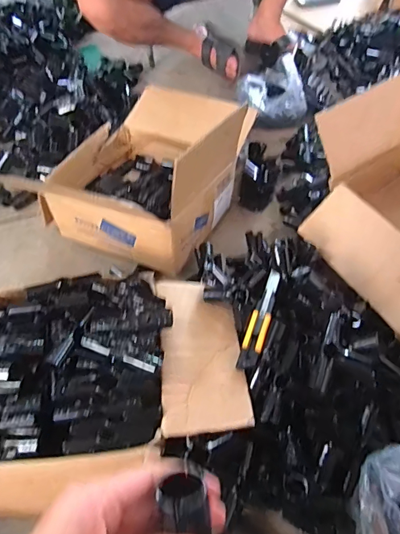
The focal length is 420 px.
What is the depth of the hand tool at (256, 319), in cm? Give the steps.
Edges: (275, 270), (244, 369)
Physical size across the line of sight ~ 17.4 cm
Apparent size = sqrt((275 - 244)**2 + (369 - 270)**2) = 104 px
Depth = focal length * physical size / apparent size = 420 * 17.4 / 104 = 70.3 cm
